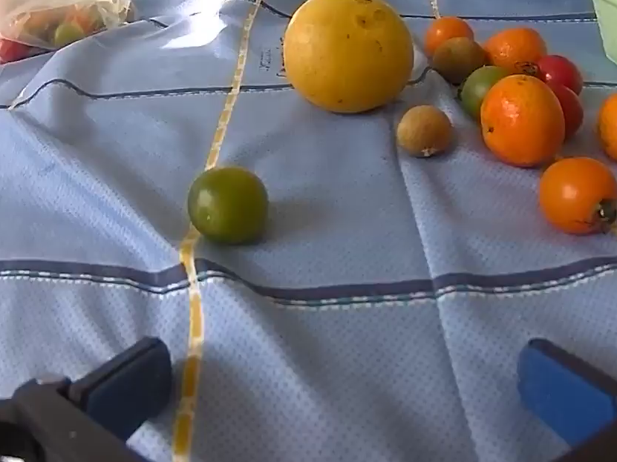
Given the green lime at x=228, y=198 and the large yellow grapefruit, the object that is smaller in reality is the green lime.
The answer for where the red cherry tomato at x=558, y=70 is vertically in the image relative to the green lime is up.
If the robot picked up the large yellow grapefruit, it would carry it to the green lime by moving it to the left in the frame.
Along the camera's depth axis, the green lime relative to the red cherry tomato at x=558, y=70 is closer.
Vertical direction of the green lime from the large yellow grapefruit in the frame: down
In the frame, the red cherry tomato at x=558, y=70 relative to the green lime is on the right.
